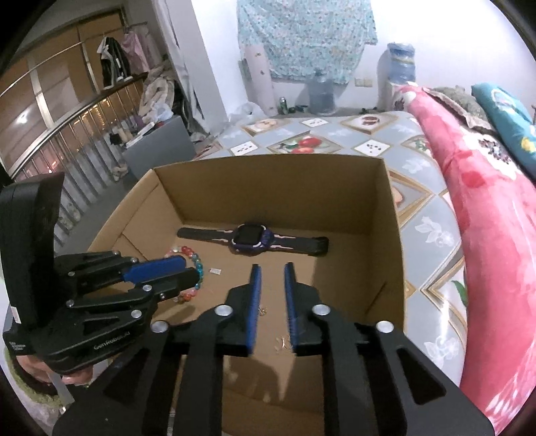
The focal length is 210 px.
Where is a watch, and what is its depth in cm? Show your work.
Pixel: (248, 238)
Opposite edges: (251, 254), (253, 223)
Span in the image = sqrt((253 - 251)^2 + (254 - 223)^2) = 31 px
Physical span ≈ 4.2 cm
Distance from the camera = focal length * physical span / span in the image = 210 * 4.2 / 31 = 28.5 cm
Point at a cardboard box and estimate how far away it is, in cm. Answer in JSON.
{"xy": [337, 197], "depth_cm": 21.0}
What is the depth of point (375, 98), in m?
1.559
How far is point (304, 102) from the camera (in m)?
1.843
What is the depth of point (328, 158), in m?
0.181
